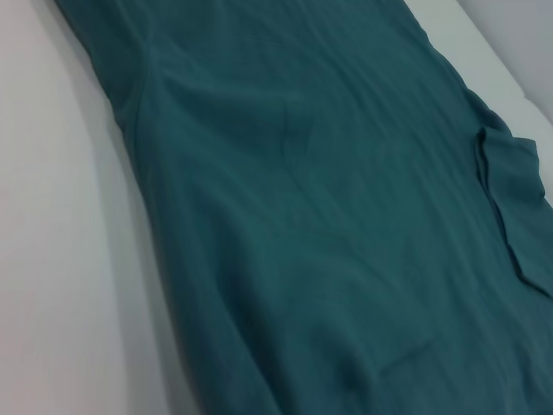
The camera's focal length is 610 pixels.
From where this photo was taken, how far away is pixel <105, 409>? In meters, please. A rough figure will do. 0.18m
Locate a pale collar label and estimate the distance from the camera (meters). not found
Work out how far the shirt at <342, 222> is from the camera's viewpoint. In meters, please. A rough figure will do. 0.33m
